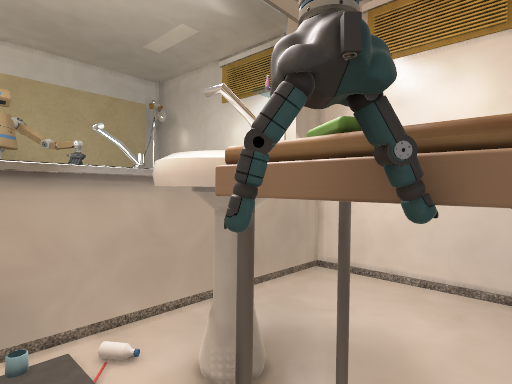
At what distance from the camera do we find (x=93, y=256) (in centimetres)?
169.6

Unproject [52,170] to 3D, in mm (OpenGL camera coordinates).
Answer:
(-959, 101, -1498)

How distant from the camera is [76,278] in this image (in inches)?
64.46

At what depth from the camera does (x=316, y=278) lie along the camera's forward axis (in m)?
2.838

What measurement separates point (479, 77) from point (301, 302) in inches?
83.43

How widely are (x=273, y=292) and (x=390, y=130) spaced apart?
2.285 metres

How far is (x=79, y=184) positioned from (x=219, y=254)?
865 mm

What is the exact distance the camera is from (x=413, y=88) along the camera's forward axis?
2685 mm

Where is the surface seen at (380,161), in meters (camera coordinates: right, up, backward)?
(0.130, 0.032, -0.333)

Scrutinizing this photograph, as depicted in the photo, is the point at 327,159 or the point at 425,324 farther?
the point at 425,324

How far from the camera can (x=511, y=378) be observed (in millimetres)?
1359

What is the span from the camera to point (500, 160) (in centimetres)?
31.8

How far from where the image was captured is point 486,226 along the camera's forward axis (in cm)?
234.0

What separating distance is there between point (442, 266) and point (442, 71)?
1.556 meters

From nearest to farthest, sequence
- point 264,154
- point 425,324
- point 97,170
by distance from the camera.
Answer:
point 264,154 < point 97,170 < point 425,324

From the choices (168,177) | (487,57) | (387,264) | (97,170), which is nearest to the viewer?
(168,177)

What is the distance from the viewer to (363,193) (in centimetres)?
41.5

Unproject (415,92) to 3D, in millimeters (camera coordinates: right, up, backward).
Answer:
(1342, 837, -2674)

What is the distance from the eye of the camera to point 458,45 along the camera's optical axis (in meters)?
2.463

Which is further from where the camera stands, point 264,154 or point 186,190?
point 186,190

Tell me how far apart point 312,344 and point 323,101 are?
158.2 centimetres

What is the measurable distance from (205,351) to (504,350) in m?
1.490

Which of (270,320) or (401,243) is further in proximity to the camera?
(401,243)
